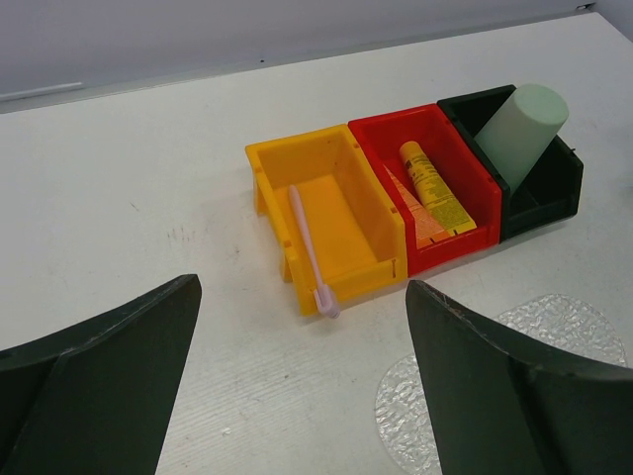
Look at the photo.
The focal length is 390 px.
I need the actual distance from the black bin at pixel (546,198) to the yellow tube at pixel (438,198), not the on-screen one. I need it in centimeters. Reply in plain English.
The real-world distance between the black bin at pixel (546,198) and the yellow tube at pixel (438,198) is approximately 16.6 cm.
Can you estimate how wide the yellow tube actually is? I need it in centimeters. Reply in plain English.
The physical width of the yellow tube comes out to 3.5 cm.
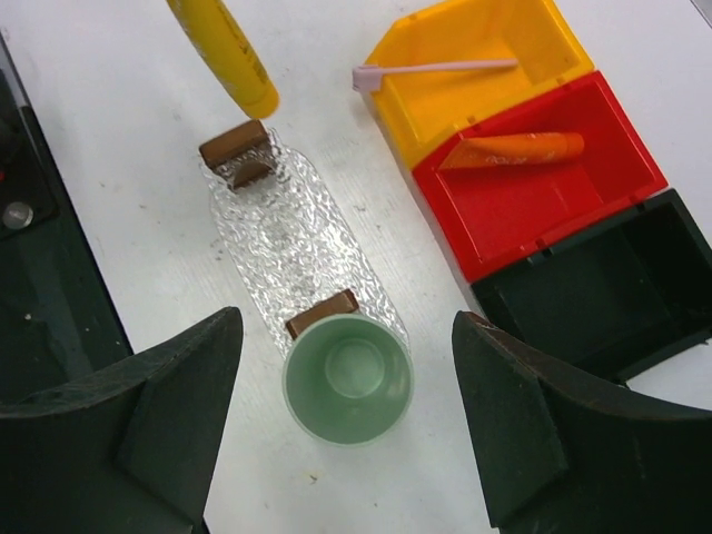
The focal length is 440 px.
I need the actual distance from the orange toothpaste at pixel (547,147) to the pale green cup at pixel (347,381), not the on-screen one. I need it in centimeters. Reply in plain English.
The real-world distance between the orange toothpaste at pixel (547,147) and the pale green cup at pixel (347,381) is approximately 28.9 cm.
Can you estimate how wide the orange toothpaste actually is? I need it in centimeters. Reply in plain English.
The physical width of the orange toothpaste comes out to 2.7 cm.
